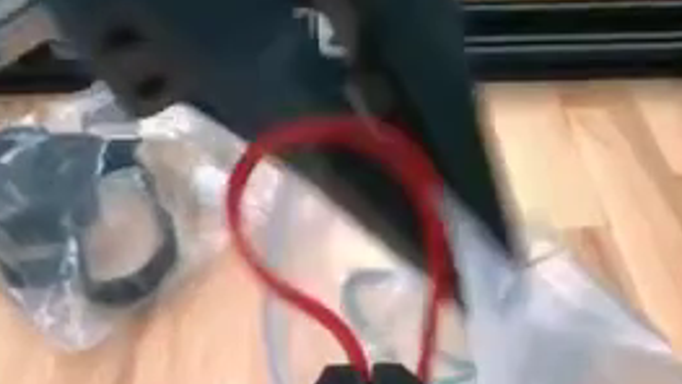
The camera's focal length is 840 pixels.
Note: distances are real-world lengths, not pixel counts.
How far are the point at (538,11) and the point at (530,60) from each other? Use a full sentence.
The estimated distance from the point at (530,60) to the point at (538,11) is 5.1 cm.
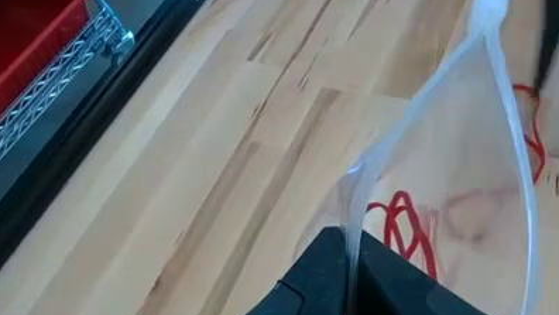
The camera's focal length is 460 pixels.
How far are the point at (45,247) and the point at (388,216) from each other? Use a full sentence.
The estimated distance from the point at (388,216) to the point at (45,247) is 27.9 cm.
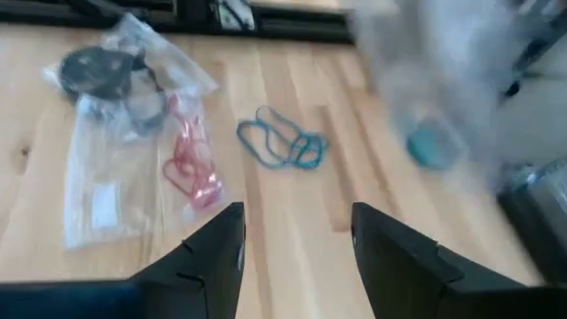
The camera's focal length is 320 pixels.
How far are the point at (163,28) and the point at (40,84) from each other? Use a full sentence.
The estimated distance from the point at (40,84) to the point at (163,28) is 17.4 cm.
